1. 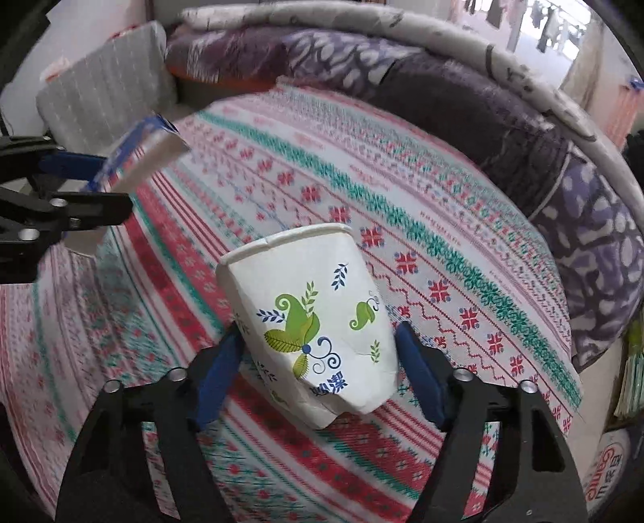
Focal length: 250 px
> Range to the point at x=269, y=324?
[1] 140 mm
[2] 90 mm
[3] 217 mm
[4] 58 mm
2
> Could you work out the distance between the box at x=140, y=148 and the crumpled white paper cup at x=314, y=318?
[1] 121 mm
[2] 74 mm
1
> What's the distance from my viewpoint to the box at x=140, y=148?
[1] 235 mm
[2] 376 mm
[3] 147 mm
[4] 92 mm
4
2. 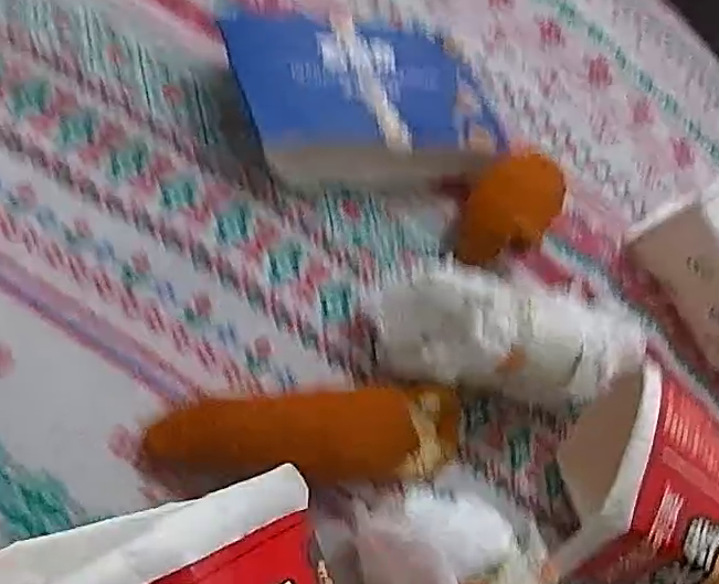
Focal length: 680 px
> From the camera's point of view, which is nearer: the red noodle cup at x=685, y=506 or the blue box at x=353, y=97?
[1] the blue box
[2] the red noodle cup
2
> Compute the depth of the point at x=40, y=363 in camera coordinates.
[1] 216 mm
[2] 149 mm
2
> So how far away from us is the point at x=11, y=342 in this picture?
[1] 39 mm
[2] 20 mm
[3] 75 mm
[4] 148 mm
4
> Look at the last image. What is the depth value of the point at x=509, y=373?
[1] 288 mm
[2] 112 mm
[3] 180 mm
3
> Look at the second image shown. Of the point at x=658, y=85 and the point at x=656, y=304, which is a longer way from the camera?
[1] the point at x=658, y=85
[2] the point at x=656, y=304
1
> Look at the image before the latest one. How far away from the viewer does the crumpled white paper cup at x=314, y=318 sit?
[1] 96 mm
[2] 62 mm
1
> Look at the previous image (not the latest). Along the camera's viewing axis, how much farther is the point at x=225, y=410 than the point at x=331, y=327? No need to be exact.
20 mm
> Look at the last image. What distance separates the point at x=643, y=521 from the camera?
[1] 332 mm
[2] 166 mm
2
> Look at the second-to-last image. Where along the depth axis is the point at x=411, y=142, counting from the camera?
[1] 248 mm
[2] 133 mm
1
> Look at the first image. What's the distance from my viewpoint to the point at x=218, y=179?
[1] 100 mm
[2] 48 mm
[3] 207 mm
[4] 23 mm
3
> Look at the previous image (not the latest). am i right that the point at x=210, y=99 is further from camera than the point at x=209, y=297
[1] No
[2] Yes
2
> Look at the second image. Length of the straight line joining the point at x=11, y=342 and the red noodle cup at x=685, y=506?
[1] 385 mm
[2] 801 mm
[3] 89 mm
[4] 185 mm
4
